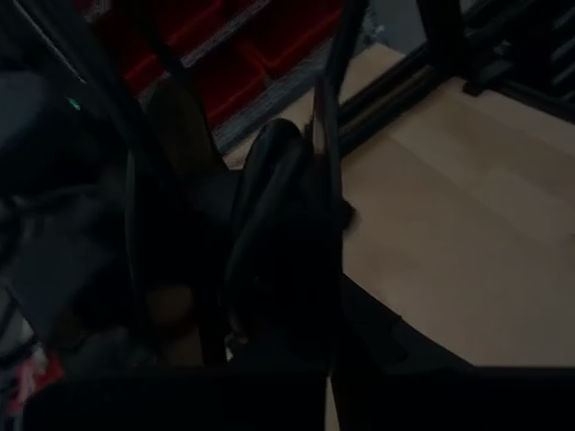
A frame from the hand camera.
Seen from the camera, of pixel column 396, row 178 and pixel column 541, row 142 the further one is pixel column 396, row 178.
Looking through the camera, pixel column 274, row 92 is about 186.0 cm away.
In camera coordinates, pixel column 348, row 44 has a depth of 42.3 cm.
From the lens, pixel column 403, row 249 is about 37.9 cm away.
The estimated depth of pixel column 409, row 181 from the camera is 42.6 cm.
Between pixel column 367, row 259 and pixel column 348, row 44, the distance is 23.4 cm.
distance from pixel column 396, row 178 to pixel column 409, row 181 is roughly 1.7 cm
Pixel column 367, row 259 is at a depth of 39.4 cm.
